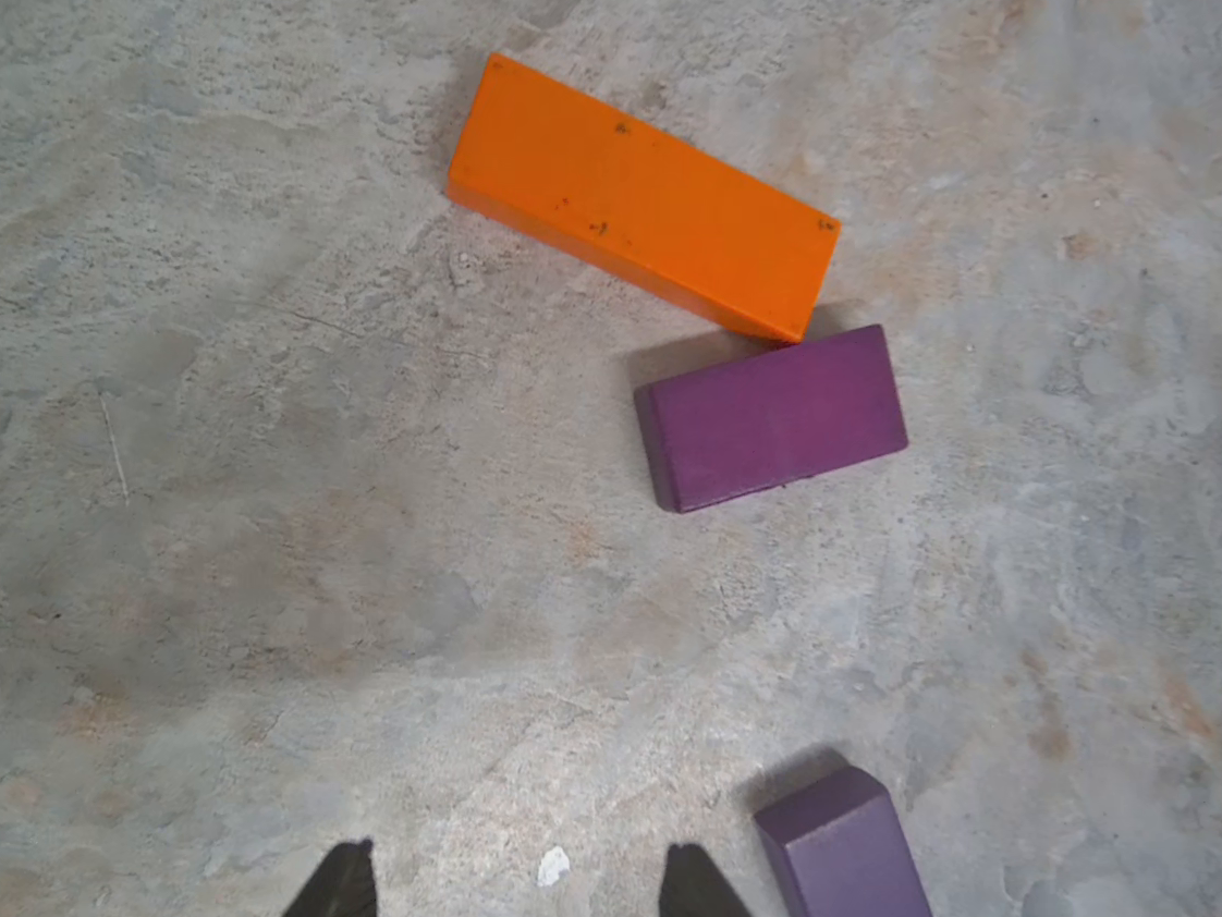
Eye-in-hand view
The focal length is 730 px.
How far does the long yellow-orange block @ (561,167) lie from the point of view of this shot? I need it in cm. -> Approx. 15.9 centimeters
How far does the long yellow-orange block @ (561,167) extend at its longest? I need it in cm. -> Approx. 8.7 centimeters
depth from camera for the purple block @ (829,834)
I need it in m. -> Approx. 0.168 meters
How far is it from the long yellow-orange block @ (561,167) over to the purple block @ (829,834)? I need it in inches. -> Approx. 6.1 inches
